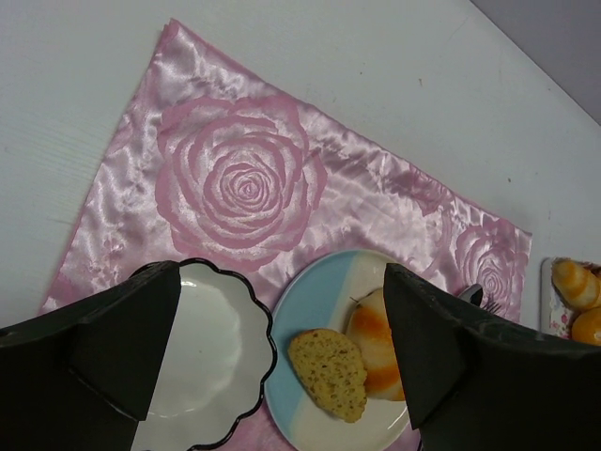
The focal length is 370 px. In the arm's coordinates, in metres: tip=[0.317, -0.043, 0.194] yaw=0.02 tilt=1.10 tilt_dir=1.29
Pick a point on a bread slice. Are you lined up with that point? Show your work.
Bread slice: at (326, 361)
Where the gripper would land, going straight down: (180, 273)
Error right in the picture ≈ 0.121 m
Error up in the picture ≈ -0.074 m
Picture right, in the arm's axes = (cos(yaw), sin(yaw)) = (cos(0.02), sin(0.02)) = (1.000, 0.020)
Picture up, in the arm's axes = (-sin(yaw), cos(yaw)) = (-0.020, 1.000)
Move = error right * picture right + error up * picture up = 0.121 * (1.000, 0.020) + (-0.074) * (-0.020, 1.000) = (0.122, -0.072) m
New position = tip + move = (0.317, -0.043) + (0.122, -0.072) = (0.439, -0.115) m
Distance to move = sqrt(0.122^2 + (-0.072)^2) = 0.142 m
Lined up (within 0.02 m)? 0.142 >= 0.02, so no
